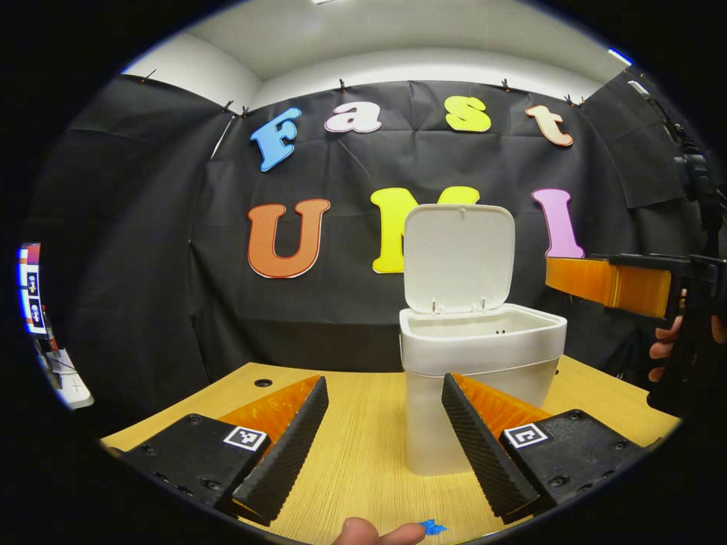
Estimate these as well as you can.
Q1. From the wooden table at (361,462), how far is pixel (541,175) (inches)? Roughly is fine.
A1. It comes to 39 in.

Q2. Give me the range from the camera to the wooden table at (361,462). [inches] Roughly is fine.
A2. Roughly 10 in from the viewpoint.

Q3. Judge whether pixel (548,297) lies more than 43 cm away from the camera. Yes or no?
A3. Yes

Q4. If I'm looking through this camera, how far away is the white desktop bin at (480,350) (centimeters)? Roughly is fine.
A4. Approximately 18 cm.

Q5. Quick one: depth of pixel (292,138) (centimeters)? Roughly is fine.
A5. Somewhere near 74 cm.

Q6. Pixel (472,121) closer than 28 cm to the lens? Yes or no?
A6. No

